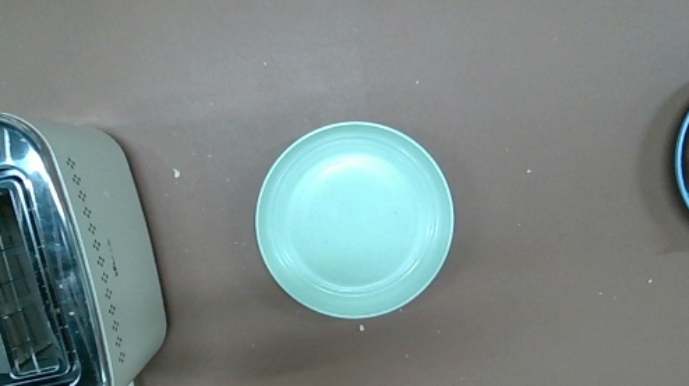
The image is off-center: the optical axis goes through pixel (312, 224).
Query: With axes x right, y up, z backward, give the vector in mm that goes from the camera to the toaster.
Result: (-195, 17, -379)
